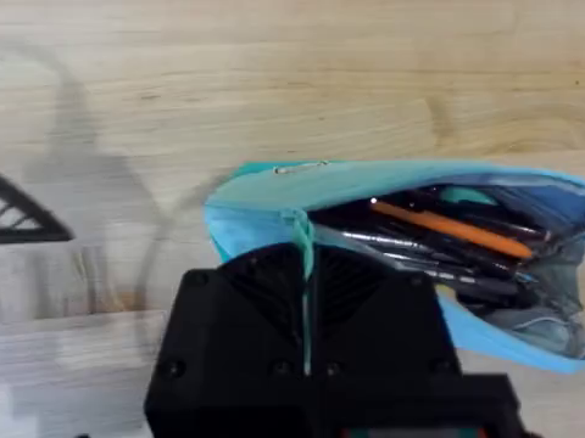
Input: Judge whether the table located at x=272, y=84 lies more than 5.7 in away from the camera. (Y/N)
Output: Y
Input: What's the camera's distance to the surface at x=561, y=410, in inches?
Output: 12.4 in or so.
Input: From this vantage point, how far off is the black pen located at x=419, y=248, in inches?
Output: Estimated at 10.5 in.
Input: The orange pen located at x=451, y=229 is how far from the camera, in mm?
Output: I'd estimate 265 mm.
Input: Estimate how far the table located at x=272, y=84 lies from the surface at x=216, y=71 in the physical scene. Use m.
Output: I'd say 0.040 m.
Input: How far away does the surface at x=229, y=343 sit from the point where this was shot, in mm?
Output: 120 mm.
